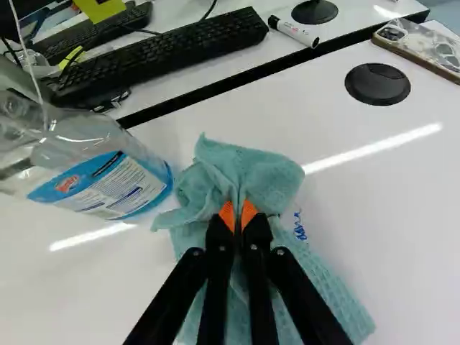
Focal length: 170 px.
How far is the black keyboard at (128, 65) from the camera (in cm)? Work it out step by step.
Real size ~ 43.3 cm
Opposite edges: (57, 90), (262, 20)
Size in pixels = sqrt((262 - 57)**2 + (90 - 20)**2) = 217 px
Distance = focal length * real size / size in pixels = 170 * 43.3 / 217 = 33.9 cm
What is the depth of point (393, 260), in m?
0.17
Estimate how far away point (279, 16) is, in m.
0.36
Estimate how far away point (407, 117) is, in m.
0.23
